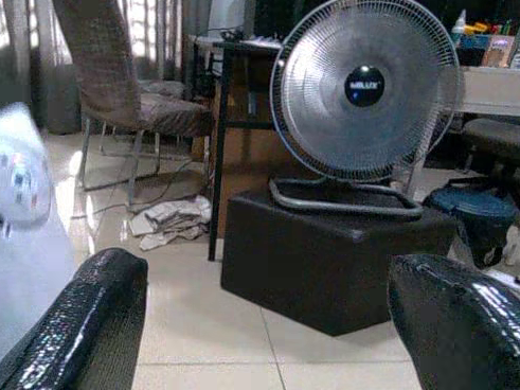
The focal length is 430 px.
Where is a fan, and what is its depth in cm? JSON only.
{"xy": [366, 95], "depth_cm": 99.5}
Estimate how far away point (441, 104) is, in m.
1.007
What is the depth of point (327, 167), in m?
1.092
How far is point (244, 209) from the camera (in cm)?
110.3
